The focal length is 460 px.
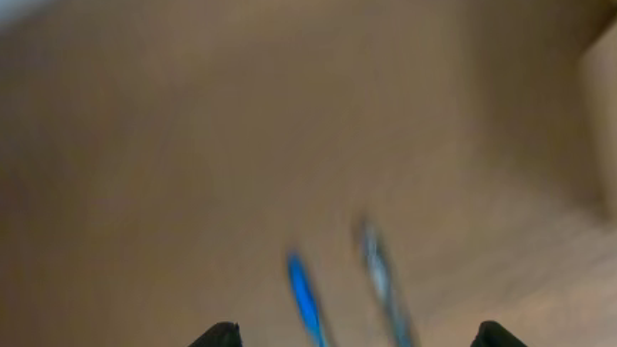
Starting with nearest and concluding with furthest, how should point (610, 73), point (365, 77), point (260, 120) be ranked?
point (610, 73) < point (365, 77) < point (260, 120)

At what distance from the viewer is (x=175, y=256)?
0.39m

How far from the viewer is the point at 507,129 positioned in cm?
31.1

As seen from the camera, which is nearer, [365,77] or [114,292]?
[365,77]

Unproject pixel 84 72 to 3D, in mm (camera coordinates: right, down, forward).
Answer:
(-187, -85, 418)

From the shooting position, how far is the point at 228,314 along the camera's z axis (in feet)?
1.22

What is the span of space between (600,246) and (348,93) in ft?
0.68

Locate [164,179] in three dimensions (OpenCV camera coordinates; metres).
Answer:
(-0.115, 0.005, 0.393)

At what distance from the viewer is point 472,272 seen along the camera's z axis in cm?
31.6

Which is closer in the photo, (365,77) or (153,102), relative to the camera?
(365,77)

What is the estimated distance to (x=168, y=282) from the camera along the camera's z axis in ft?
1.28

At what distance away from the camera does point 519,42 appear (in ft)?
1.02

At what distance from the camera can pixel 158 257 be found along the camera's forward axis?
0.39 meters

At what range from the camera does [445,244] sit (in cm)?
32.2

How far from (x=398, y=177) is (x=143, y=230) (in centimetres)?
21.5

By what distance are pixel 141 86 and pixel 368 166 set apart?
20.1cm

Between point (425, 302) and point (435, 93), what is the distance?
151 millimetres

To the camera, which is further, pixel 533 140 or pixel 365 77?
pixel 365 77

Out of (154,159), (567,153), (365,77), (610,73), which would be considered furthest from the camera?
(154,159)

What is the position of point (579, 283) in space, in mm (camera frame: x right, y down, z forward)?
(185, 75, 294)

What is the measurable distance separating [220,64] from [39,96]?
0.17 meters

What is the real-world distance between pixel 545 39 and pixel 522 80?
32mm

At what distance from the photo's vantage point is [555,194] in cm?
30.0
